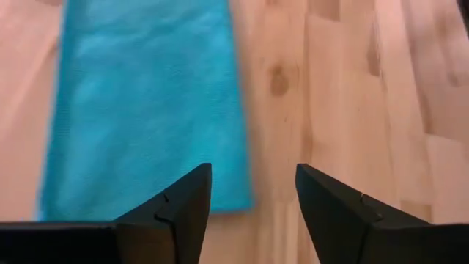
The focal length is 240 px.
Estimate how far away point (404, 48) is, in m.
0.275
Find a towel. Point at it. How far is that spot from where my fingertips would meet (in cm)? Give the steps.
Where the fingertips would meet: pixel (258, 175), depth ≈ 11.0 cm
Towel: pixel (149, 120), depth ≈ 18.7 cm
Forward = object depth - fingertip depth = 18.7 - 11.0 = 7.7 cm
Right of the fingertips ≈ -7.9 cm
Down from the fingertips ≈ -3.0 cm
Total distance = √(forward² + right² + down²) = √(7.7² + (-7.9)² + (-3.0)²) = 11.4 cm
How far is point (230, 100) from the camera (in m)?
0.206
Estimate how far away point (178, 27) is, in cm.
22.3
